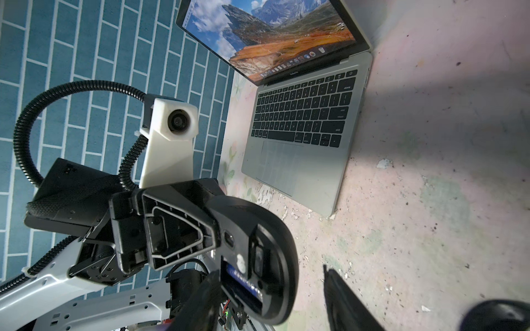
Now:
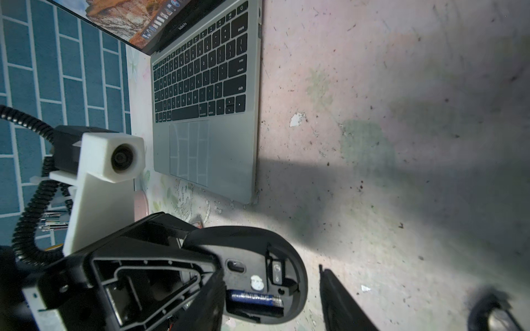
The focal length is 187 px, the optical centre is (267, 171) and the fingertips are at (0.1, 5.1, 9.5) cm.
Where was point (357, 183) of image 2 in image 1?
[432, 224]
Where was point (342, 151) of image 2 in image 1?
[422, 197]
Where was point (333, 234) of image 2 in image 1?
[402, 258]
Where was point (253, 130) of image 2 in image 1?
[343, 162]
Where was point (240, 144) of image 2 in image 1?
[328, 170]
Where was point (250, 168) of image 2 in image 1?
[334, 191]
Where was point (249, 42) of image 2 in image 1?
[353, 99]
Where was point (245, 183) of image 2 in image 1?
[327, 200]
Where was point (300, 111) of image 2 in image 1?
[388, 158]
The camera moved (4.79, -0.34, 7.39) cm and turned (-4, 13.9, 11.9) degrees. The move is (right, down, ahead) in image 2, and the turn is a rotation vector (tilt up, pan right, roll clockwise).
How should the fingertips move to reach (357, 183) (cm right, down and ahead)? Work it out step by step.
Same point in image 1: (432, 224)
Lens distortion: small
Corrected for the turn = (432, 224) rotated by (4, -13.9, -11.9) degrees = (368, 178)
Disparity in x = 368 - 357 = 11 px
Pixels from centre = 368 - 267 = 101 px
Depth = (focal length * move right - pixels from centre * move ahead) / disparity = (187 * 4.79 - 101 * 7.39) / 11 = (895.73 - 746.39) / 11 = 149.34 / 11 = 13.6 cm
Right of the camera = (x - centre x) * depth / focal length = (357 - 267) * 13.6 / 187 = 6.5 cm
Down from the camera = (y - centre y) * depth / focal length = (183 - 171) * 13.6 / 187 = 0.9 cm
From the fingertips = (right, down, depth) - fingertips = (6.5, 0.9, 13.6) - (0.1, 5.1, 9.5) = (6.4, -4.2, 4.1) cm
Would closing now pinch that exact spot? no
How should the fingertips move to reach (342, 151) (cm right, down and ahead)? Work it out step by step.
Same point in image 1: (422, 197)
Lens distortion: small
Corrected for the turn = (422, 197) rotated by (4, -13.9, -11.9) degrees = (358, 158)
Disparity in x = 358 - 342 = 16 px
Pixels from centre = 358 - 267 = 91 px
Depth = (focal length * move right - pixels from centre * move ahead) / disparity = (187 * 4.79 - 91 * 7.39) / 16 = (895.73 - 672.49) / 16 = 223.24 / 16 = 14.0 cm
Right of the camera = (x - centre x) * depth / focal length = (342 - 267) * 14.0 / 187 = 5.6 cm
Down from the camera = (y - centre y) * depth / focal length = (151 - 171) * 14.0 / 187 = -1.5 cm
From the fingertips = (right, down, depth) - fingertips = (5.6, -1.5, 14.0) - (0.1, 5.1, 9.5) = (5.5, -6.6, 4.5) cm
Would closing now pinch that exact spot? no
